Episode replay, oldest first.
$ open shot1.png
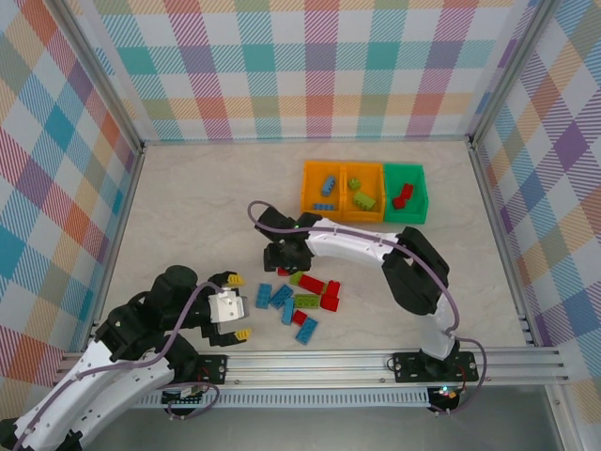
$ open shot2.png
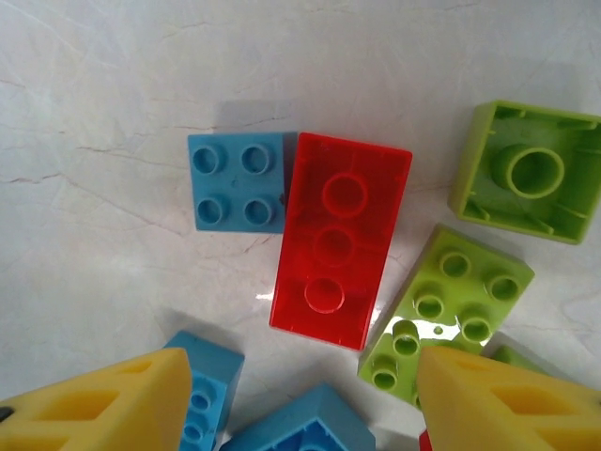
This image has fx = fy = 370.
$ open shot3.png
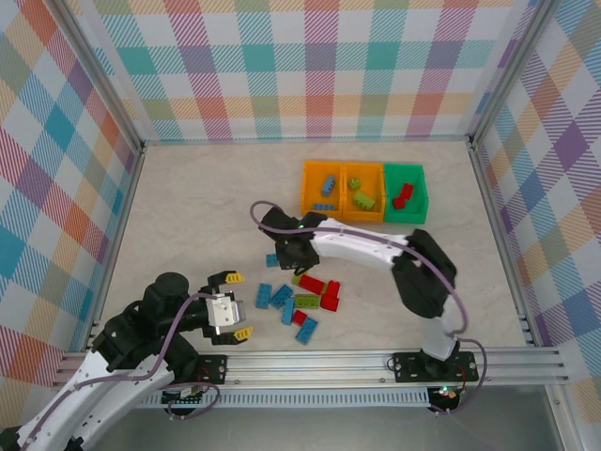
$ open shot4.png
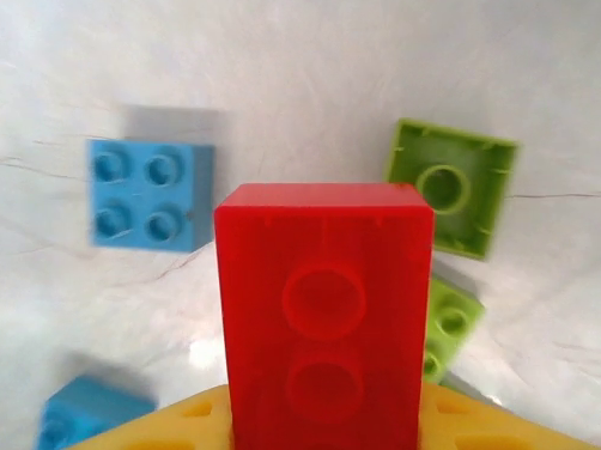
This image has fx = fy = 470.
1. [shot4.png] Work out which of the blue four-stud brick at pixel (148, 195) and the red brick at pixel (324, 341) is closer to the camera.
red brick
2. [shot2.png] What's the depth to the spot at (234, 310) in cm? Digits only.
15.2
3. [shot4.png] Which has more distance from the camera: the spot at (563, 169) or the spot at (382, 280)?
spot at (563, 169)
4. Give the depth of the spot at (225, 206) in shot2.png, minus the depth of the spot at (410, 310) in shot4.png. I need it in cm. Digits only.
5.6
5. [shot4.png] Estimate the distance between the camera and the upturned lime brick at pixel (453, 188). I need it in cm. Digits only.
12.5
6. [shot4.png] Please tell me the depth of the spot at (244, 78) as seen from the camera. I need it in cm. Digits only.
14.7
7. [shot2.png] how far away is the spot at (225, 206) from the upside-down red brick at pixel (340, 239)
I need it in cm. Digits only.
3.8
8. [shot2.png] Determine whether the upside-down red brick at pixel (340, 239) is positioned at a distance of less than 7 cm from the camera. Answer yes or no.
No
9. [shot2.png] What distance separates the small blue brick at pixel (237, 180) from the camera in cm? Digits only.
11.7
